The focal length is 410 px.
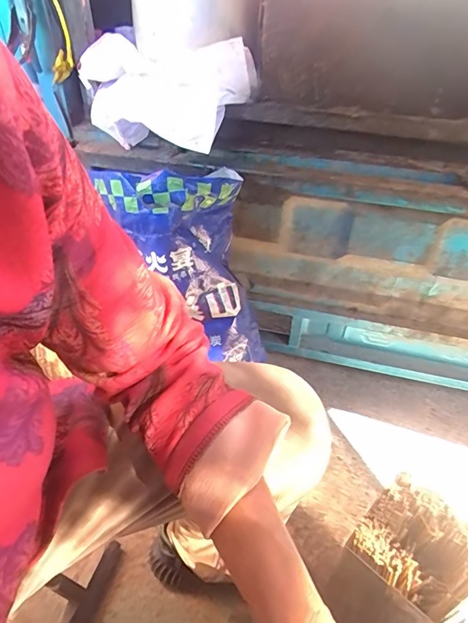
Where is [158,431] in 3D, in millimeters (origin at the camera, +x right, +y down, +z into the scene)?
(-58, 93, 317)

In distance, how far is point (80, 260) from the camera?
0.24 meters

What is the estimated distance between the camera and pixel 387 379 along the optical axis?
3.333 ft

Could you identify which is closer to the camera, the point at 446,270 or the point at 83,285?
the point at 83,285

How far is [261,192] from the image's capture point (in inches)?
29.66

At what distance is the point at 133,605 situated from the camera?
2.143ft

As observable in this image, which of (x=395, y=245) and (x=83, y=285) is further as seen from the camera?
(x=395, y=245)

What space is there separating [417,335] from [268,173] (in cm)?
46.7

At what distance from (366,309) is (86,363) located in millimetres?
690

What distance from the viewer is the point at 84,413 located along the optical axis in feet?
1.26

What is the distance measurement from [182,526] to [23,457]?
1.366 ft

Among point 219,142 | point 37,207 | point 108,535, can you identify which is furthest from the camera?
point 219,142

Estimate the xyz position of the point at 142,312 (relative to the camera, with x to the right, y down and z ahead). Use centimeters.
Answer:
(-6.5, 0.1, 29.4)

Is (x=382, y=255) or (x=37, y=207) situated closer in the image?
(x=37, y=207)

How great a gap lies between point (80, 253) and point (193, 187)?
38.7cm

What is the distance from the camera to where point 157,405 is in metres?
0.32

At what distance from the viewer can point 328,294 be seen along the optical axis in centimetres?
87.0

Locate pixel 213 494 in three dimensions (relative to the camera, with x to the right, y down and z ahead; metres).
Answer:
(-0.014, 0.126, 0.284)

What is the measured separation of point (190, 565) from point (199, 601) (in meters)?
0.10

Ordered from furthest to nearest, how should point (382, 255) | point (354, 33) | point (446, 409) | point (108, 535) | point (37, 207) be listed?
point (446, 409), point (382, 255), point (108, 535), point (354, 33), point (37, 207)

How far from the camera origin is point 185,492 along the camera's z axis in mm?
295

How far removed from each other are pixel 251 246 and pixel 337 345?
0.34m

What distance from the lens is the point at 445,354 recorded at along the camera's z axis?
2.988 ft
